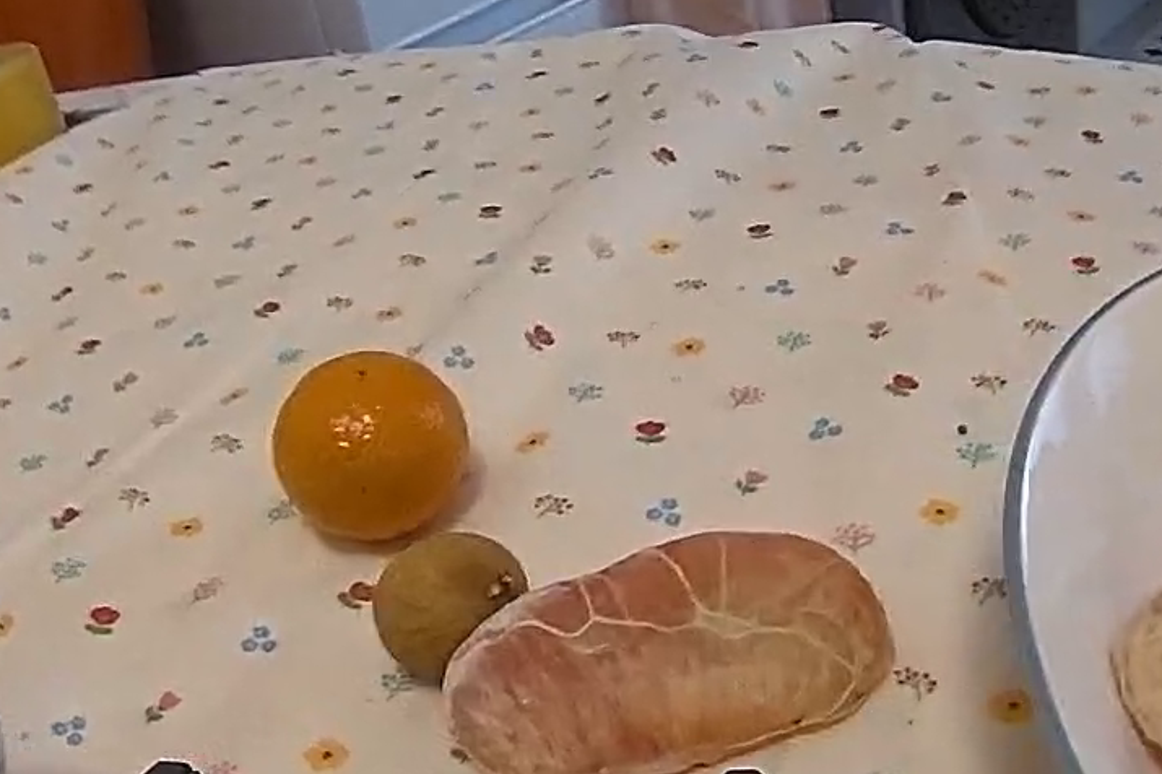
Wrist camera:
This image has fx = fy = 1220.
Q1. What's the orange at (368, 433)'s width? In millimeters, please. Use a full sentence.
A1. The real width of the orange at (368, 433) is roughly 39 millimeters.

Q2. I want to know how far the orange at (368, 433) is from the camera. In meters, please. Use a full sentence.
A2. The orange at (368, 433) appears at a camera distance of 0.23 meters.

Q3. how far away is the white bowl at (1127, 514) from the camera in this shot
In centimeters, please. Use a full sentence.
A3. The range from the camera to the white bowl at (1127, 514) is 18 centimeters.

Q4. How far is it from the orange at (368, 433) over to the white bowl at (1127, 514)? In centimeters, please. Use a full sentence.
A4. The actual distance between the orange at (368, 433) and the white bowl at (1127, 514) is close to 14 centimeters.

